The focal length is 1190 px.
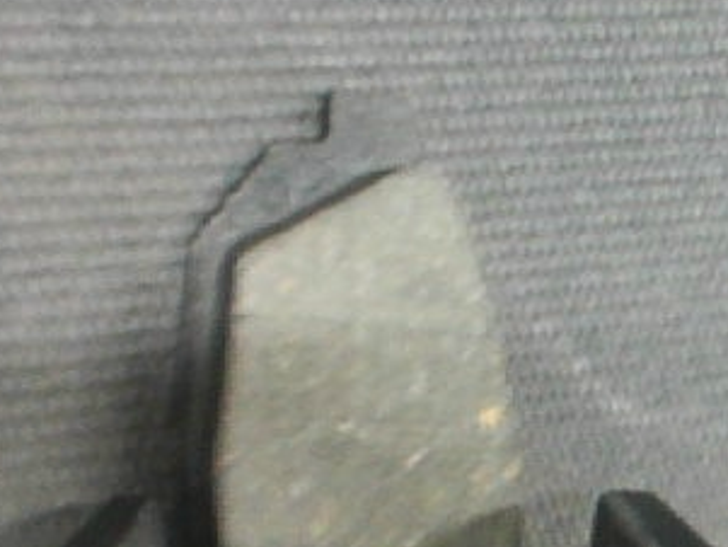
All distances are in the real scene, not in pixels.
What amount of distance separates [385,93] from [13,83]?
0.04 m

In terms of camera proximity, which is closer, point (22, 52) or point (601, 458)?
point (22, 52)

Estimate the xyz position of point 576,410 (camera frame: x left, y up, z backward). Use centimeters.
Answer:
(-2.7, -1.8, -15.3)

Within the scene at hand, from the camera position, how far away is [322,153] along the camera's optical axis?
138mm

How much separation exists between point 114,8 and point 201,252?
30 millimetres

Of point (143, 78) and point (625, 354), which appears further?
point (625, 354)

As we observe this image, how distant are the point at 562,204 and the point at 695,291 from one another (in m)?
0.02

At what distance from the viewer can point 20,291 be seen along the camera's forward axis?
5.17 inches

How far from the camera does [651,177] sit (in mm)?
156

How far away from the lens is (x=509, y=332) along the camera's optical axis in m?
0.15

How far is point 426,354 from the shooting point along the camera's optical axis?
12.2 cm

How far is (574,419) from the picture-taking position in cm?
15.3

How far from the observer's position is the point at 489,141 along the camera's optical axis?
148 millimetres

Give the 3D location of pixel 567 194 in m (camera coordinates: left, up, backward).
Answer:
(-0.026, 0.010, -0.152)

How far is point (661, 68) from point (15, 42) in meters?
0.08

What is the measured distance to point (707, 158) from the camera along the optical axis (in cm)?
15.8

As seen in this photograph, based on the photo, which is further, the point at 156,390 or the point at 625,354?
the point at 625,354

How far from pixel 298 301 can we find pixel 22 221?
1.34 inches

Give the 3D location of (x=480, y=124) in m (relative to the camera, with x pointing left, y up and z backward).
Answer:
(-0.014, 0.018, -0.148)

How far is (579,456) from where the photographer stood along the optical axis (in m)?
0.15
